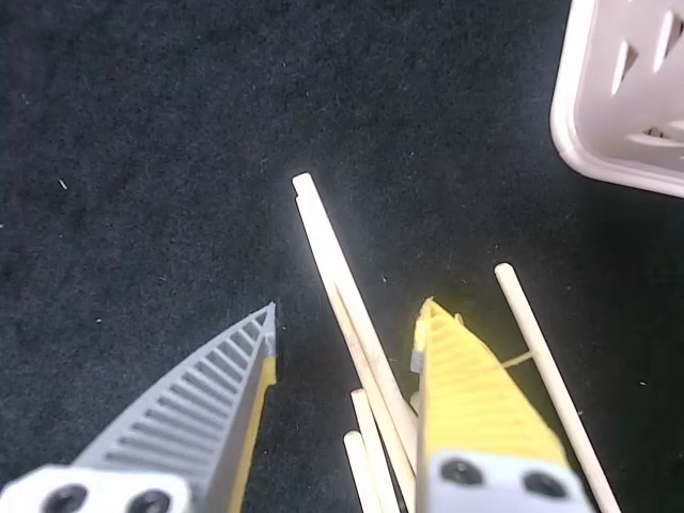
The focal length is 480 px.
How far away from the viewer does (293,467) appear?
15.8 cm

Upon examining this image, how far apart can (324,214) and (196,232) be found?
0.138 feet

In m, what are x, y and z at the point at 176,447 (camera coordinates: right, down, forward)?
(-0.026, 0.033, 0.083)

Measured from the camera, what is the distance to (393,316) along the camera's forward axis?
0.525 ft

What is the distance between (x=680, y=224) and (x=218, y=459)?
0.543ft

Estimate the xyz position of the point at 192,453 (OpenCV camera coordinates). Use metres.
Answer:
(-0.023, 0.034, 0.082)

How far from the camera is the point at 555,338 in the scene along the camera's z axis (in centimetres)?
16.2

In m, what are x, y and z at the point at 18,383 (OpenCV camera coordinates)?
(-0.099, 0.042, 0.155)

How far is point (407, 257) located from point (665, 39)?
3.48 inches

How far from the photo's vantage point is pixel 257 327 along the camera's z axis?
4.98 inches

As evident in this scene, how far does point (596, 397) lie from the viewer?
0.532 ft

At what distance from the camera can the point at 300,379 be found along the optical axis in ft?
0.520

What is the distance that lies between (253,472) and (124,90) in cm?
13.0

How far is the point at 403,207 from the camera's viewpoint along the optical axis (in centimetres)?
16.0

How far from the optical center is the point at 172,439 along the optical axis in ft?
0.277

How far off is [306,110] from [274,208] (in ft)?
0.111

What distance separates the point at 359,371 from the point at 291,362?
0.074ft

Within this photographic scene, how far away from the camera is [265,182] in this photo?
159 mm
